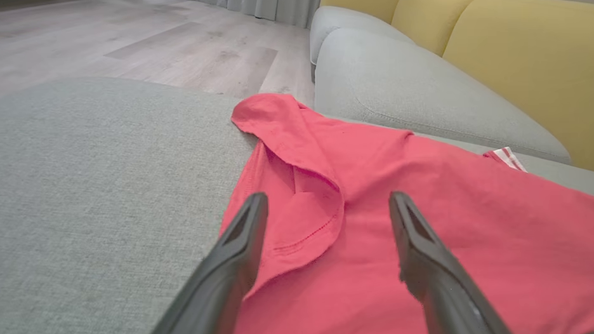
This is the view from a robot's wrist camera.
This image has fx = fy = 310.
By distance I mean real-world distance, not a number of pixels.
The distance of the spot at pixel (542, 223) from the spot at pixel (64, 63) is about 167.8 cm.
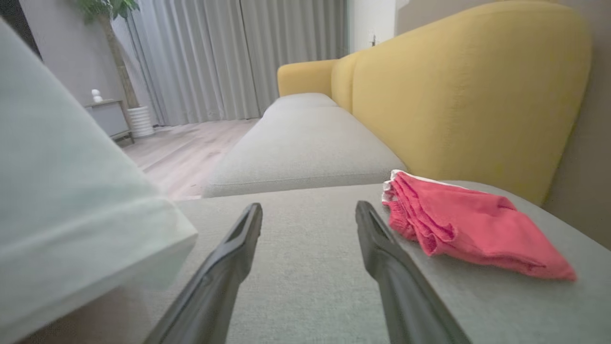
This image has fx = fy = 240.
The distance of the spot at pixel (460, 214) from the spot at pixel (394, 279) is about 24.1 cm.
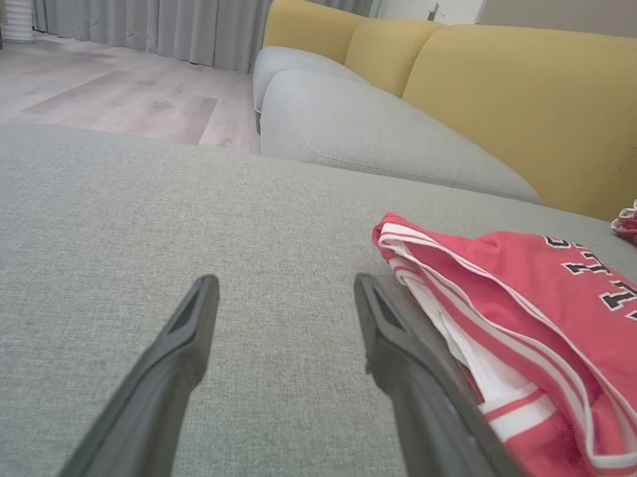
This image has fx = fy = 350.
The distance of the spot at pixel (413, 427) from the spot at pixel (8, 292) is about 20.0 cm.
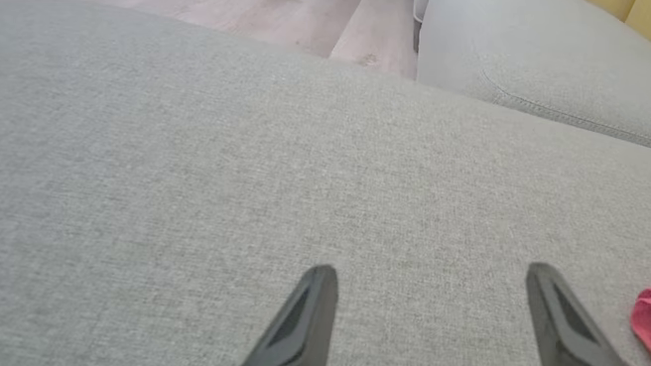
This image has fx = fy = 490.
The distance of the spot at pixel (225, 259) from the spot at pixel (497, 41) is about 65.6 cm.
